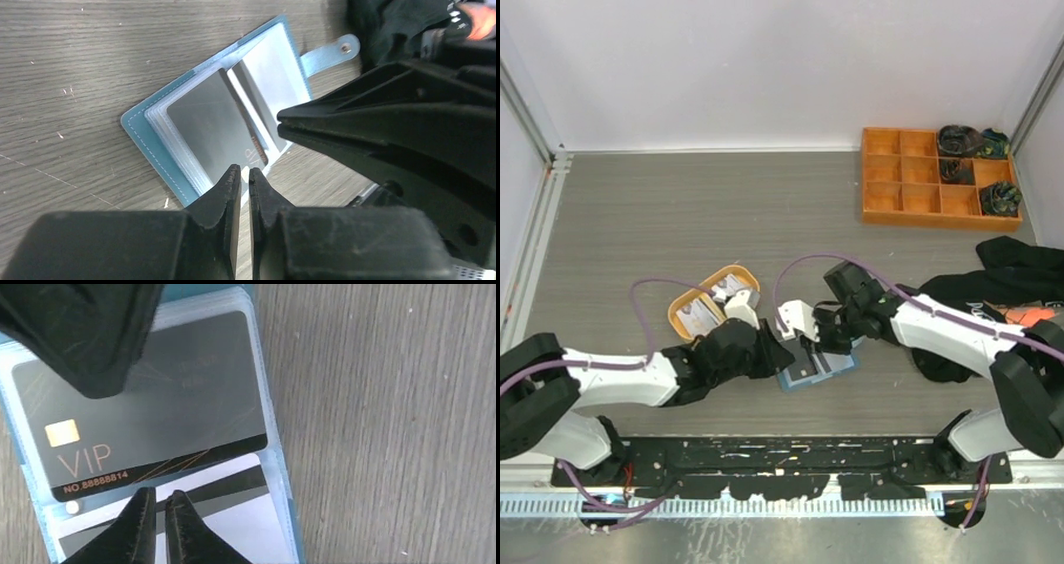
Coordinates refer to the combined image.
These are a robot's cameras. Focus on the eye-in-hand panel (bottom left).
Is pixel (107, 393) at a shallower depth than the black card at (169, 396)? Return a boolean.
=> True
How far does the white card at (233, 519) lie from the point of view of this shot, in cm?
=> It's roughly 18.1 cm from the lens.
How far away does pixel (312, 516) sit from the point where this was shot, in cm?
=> About 20.3 cm.
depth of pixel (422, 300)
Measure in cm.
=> That's 20.3 cm.
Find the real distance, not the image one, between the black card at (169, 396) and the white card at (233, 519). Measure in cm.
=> About 5.6 cm.
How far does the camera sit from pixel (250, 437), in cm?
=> Somewhere near 17.5 cm.
